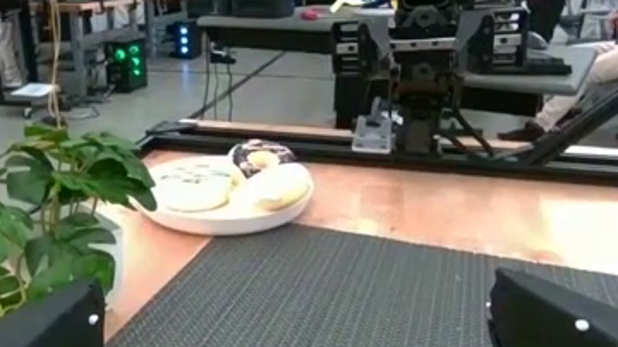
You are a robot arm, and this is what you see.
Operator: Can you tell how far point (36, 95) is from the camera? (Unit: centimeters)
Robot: 415.2
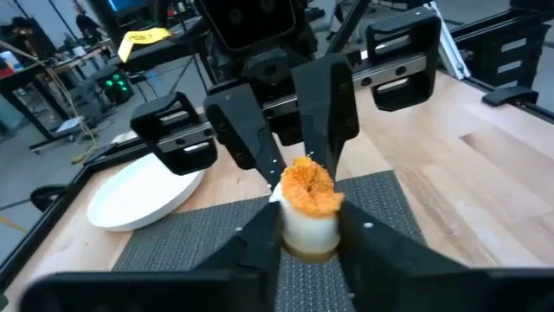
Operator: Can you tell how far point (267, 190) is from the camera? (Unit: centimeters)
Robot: 38.0
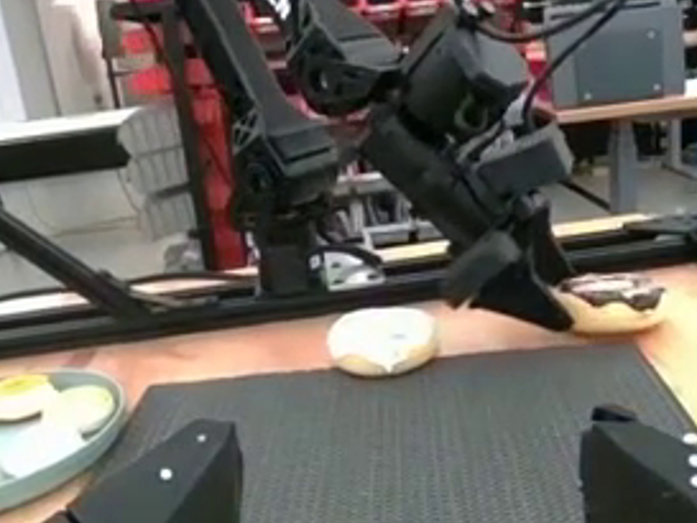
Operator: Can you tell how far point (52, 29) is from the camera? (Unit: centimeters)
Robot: 467.1
